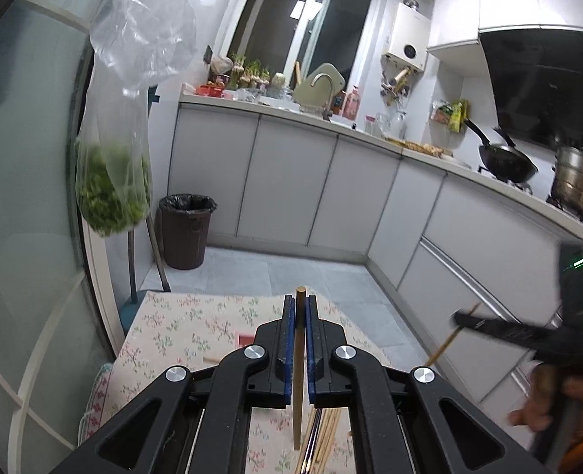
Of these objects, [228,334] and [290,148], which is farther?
[290,148]

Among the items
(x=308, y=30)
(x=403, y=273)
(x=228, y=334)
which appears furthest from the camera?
(x=308, y=30)

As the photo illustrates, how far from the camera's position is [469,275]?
0.773 m

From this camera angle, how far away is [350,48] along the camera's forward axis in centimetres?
154.9

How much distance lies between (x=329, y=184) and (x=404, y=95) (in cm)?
112.1

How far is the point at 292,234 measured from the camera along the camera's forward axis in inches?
54.98

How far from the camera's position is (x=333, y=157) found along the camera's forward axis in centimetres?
123.3

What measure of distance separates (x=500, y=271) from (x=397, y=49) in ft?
5.324

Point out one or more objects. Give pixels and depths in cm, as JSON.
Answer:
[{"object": "dark waste bin", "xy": [185, 231], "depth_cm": 101.6}]

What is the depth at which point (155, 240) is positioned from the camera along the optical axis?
656 millimetres

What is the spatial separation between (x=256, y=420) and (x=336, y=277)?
3.576ft

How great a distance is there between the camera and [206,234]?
3.688 feet

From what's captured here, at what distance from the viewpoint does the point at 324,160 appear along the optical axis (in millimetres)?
1234

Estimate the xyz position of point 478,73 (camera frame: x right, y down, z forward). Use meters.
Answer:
(1.304, -1.175, 1.109)

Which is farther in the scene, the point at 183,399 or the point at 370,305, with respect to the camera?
the point at 370,305

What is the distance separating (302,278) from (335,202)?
0.450 m

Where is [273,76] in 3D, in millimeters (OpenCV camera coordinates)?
(-136, -1145, 1522)

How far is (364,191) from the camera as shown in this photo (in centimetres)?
134.5
